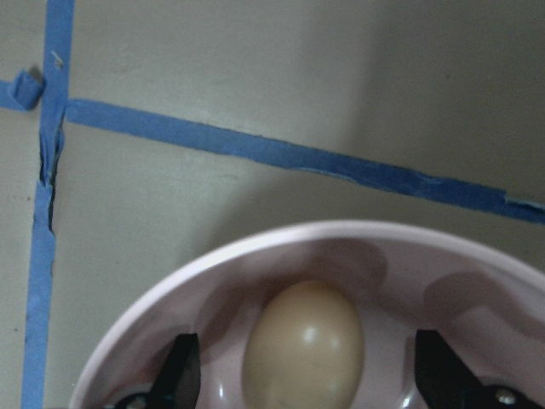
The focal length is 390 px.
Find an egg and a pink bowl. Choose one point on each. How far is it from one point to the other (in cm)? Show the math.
Egg: at (303, 354), depth ≈ 12.7 cm
Pink bowl: at (410, 277), depth ≈ 14.5 cm
Offset across the image ≈ 4.6 cm
Depth offset = 14.5 - 12.7 = 1.8 cm
Straight-line distance = √(offset across the image² + depth offset²) = √(4.6² + 1.8²) = 4.9 cm
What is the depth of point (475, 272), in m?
0.15
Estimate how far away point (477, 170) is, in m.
0.15
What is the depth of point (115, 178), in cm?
15.4
